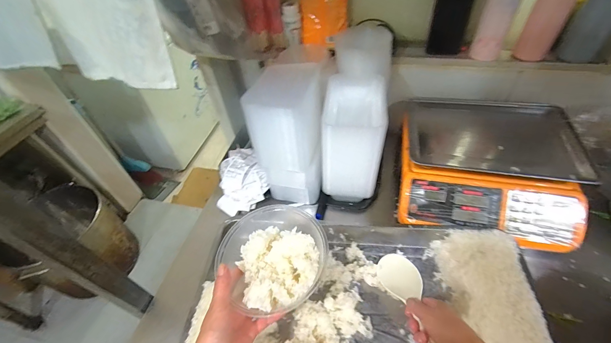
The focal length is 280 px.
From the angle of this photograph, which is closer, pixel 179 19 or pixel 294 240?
pixel 294 240

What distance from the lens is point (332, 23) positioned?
0.677 m

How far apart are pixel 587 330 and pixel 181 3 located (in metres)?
0.960

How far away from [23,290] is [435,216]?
1970mm

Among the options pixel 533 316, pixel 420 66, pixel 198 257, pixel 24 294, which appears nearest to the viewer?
pixel 533 316

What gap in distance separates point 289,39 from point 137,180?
1848mm

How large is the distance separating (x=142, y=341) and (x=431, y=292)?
1.799 ft

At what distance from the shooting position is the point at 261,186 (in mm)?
689

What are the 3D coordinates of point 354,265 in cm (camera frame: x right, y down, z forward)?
(9.8, 19.0, 57.2)

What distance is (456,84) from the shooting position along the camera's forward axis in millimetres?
716

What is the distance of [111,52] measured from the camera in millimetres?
727

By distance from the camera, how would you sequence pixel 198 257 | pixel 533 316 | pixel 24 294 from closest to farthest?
pixel 533 316 → pixel 198 257 → pixel 24 294

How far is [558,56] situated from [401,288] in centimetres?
63.5

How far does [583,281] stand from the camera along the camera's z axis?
1.988 ft

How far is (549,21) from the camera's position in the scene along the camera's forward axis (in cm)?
58.0

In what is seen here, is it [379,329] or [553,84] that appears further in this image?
[553,84]

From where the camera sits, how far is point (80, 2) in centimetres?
66.2

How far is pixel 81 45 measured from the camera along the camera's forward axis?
781mm

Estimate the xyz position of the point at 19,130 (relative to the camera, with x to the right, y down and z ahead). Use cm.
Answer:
(-111.6, -16.0, 110.6)

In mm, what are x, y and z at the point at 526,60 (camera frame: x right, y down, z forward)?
(500, -253, 641)

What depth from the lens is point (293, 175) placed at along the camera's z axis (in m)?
0.631

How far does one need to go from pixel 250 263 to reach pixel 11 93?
1.328 m

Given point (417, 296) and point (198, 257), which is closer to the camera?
point (417, 296)
